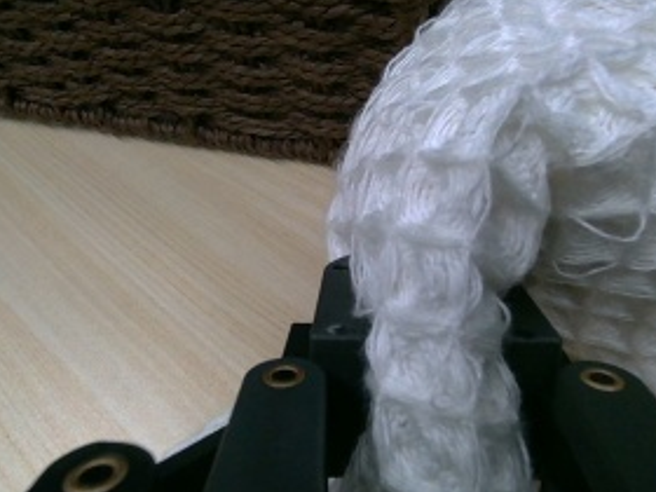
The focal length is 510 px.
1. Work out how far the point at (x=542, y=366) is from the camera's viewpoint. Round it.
That's 7 centimetres.
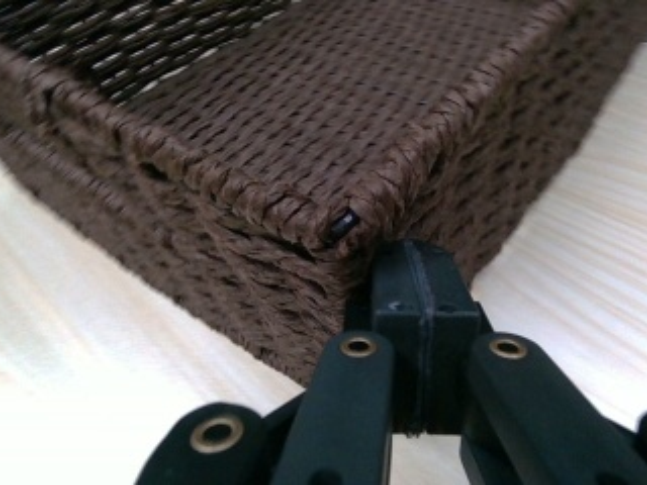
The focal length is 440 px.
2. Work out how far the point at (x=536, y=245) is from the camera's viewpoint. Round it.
That's 21 centimetres.
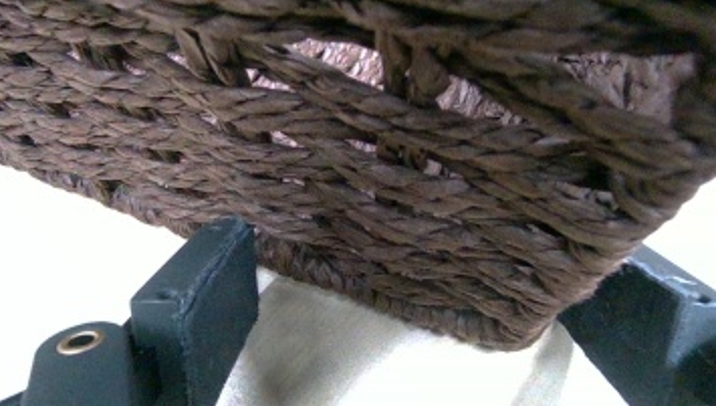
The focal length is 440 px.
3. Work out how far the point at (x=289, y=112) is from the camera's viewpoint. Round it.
That's 6 centimetres.
